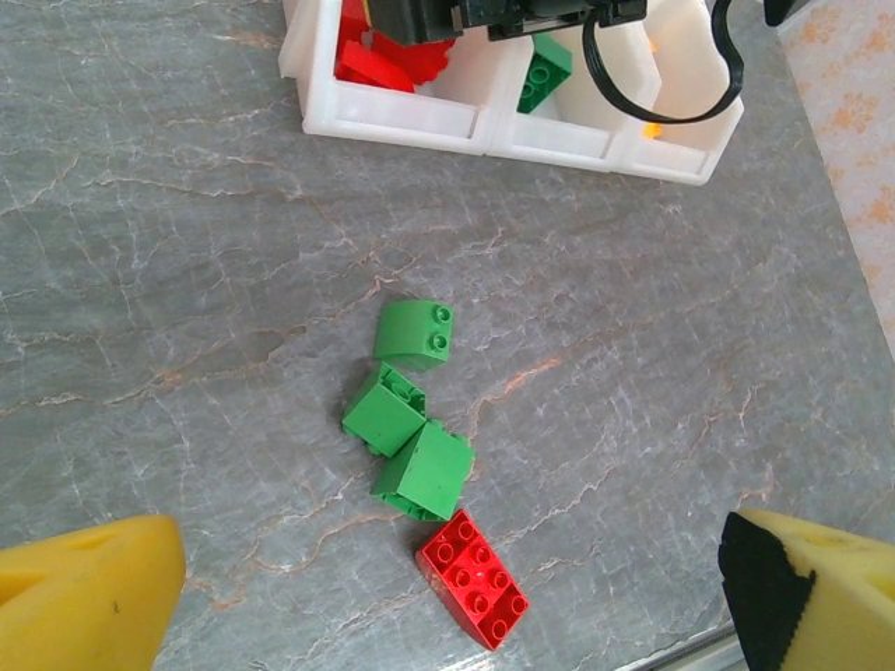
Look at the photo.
1. So if the green lego at <421, 481> were to go to where the red lego at <457, 562> is, what's that move in the camera's left/right, up/down and forward/back?
0.018 metres right, 0.044 metres down, 0.011 metres forward
2. Is the green lego at <421, 481> too big across to fit between gripper fingers set to 0.078 metres?
no
3. I need to know whether the red lego at <457, 562> is narrow enough for fingers that open to 0.07 metres. Is it?
yes
